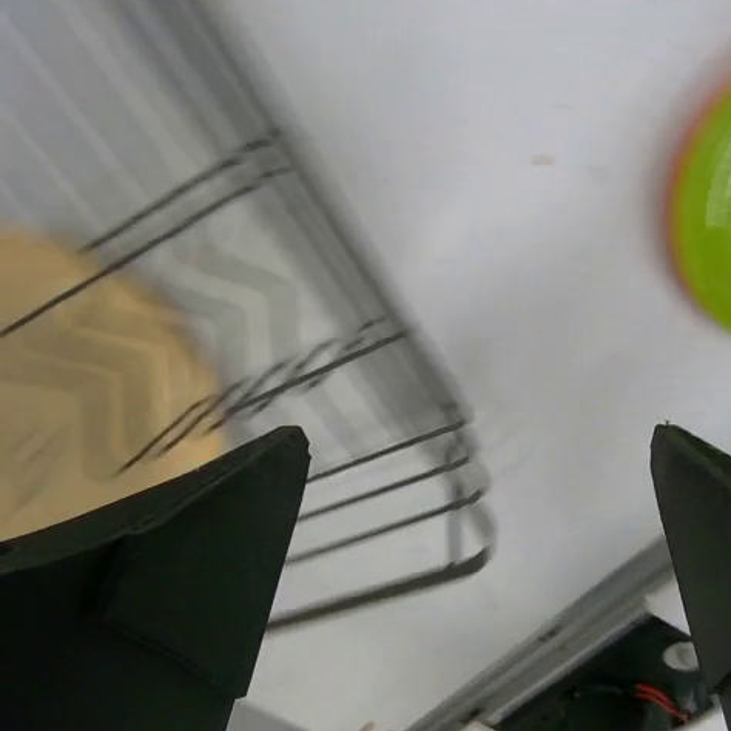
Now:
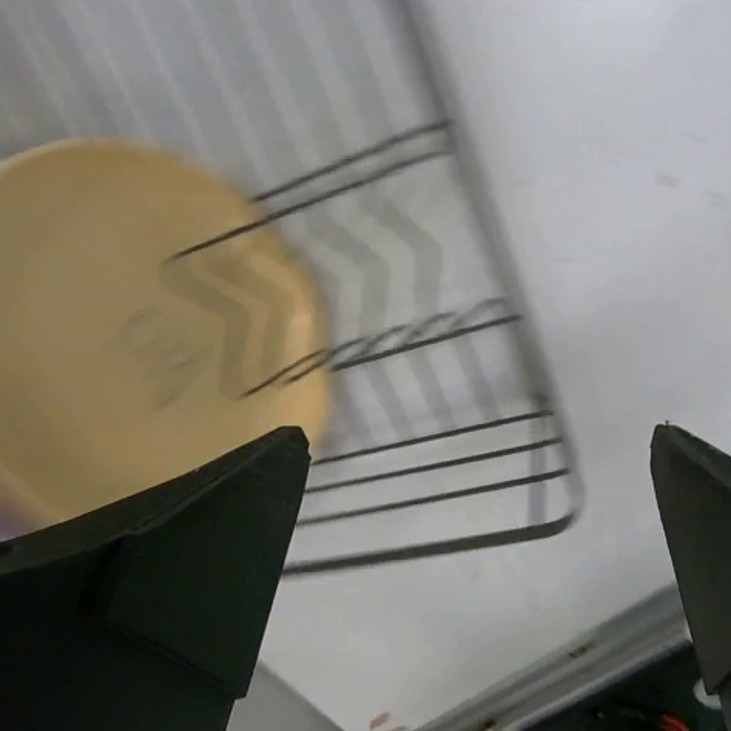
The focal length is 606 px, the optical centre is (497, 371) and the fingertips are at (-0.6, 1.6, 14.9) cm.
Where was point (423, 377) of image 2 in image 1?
[321, 407]
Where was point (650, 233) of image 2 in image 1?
[532, 219]
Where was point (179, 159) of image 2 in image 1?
out of view
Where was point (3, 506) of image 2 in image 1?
out of view
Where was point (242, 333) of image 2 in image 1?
[103, 403]
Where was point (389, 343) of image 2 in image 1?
[273, 382]
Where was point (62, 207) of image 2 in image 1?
out of view
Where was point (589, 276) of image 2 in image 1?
[475, 276]
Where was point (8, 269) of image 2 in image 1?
out of view
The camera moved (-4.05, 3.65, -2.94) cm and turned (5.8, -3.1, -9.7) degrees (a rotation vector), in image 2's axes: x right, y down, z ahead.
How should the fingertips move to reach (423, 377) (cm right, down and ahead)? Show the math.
Match in image 1: (321, 407)
Lens distortion: small
Without the rotation = (321, 407) rotated by (-5.8, 3.1, 9.7) degrees = (346, 440)
Disparity in x = 346 − 423 = -77 px
Pixels from centre = 346 − 497 = -151 px
Depth = (focal length × move right − pixels from centre × move ahead) / disparity = (606 × (-4.05) − (-151) × (-2.94)) / (-77) = (-2454.3 − 443.94) / (-77) = -2898.24 / (-77) = 37.6 cm
Right of the camera = (x − centre x) × depth / focal length = (423 − 497) × 37.6 / 606 = -4.6 cm
Down from the camera = (y − centre y) × depth / focal length = (377 − 371) × 37.6 / 606 = 0.4 cm
Offset = (right, down, depth) − fingertips = (-4.6, 0.4, 37.6) − (-0.6, 1.6, 14.9) = (-4.0, -1.2, 22.7) cm
Between the fingers? no
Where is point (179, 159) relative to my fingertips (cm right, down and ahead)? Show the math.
Match in image 1: out of view, so can't triangulate
Depth ≈ 31.3 cm
Right of the camera ≈ -16.7 cm
Down from the camera ≈ -11.1 cm
Offset = (right, down, depth) − fingertips = (-16.7, -11.1, 31.3) − (-0.6, 1.6, 14.9) = (-16.1, -12.7, 16.4) cm
Between the fingers? no
